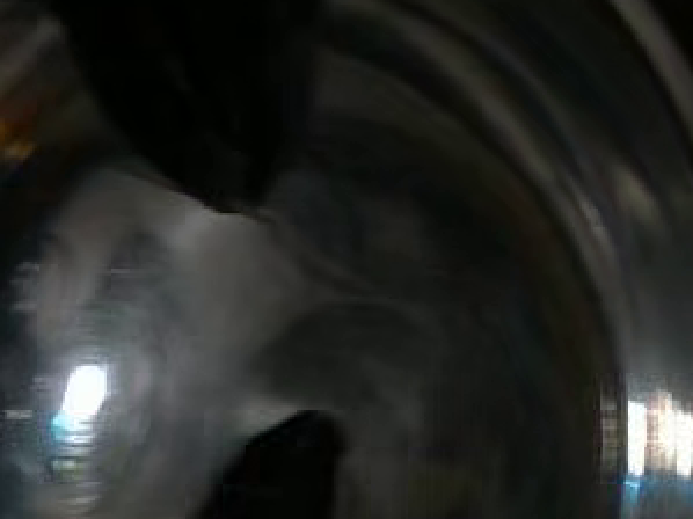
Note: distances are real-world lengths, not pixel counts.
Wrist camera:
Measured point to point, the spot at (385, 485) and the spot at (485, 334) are 3 cm apart.
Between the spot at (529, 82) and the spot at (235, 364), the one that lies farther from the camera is the spot at (235, 364).
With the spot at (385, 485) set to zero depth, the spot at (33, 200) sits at 3 cm.
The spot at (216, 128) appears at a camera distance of 14 cm.
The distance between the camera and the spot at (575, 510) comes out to 13 cm.
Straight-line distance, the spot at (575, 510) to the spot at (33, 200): 10 cm.
